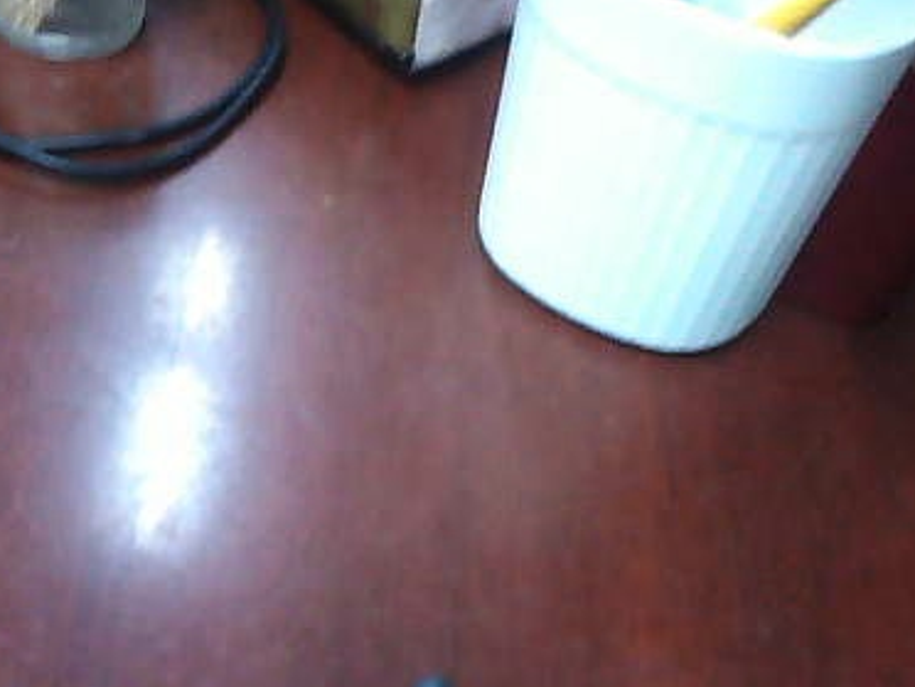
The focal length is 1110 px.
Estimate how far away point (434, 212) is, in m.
0.32
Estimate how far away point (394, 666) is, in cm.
24.2
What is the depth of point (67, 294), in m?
0.29
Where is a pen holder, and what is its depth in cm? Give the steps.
Position in the image: (675, 144)
Edges: (511, 44), (838, 179)
Size in pixels = √((838 − 511)² + (179 − 44)²) = 354 px
True size ≈ 8.1 cm
Depth = focal length × true size / size in pixels = 1110 × 8.1 / 354 = 25.4 cm
